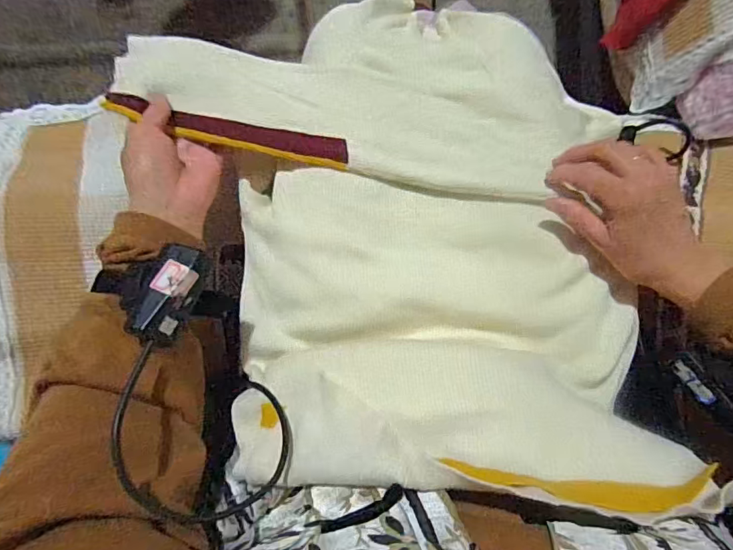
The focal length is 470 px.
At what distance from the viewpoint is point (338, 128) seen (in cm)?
44.0

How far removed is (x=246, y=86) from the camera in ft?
1.479

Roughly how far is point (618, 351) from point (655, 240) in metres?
0.100

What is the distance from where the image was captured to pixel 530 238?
416mm

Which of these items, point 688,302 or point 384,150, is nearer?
point 688,302

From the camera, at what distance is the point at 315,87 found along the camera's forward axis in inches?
17.65

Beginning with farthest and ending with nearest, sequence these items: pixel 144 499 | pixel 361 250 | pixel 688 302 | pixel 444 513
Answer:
pixel 361 250
pixel 688 302
pixel 144 499
pixel 444 513

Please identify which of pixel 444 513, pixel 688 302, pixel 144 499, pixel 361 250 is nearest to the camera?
pixel 444 513

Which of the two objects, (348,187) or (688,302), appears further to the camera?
(348,187)

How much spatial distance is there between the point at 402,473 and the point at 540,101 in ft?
1.167

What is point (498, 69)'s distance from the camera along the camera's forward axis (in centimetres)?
44.8

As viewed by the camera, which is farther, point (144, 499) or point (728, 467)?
point (728, 467)

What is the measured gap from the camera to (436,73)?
0.451 m

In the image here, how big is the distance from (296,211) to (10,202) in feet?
0.816

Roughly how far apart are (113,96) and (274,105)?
129 millimetres

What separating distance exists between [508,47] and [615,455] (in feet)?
1.222

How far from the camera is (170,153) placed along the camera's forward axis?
1.321ft

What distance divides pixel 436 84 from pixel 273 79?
148mm

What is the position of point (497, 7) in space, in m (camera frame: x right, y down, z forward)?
(0.241, -0.483, 0.881)

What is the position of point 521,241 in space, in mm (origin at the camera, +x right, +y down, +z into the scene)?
(140, -30, 417)

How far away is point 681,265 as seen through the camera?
342 mm

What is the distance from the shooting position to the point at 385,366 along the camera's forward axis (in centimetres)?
36.9

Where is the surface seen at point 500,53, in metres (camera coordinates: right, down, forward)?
(0.128, -0.207, 0.452)
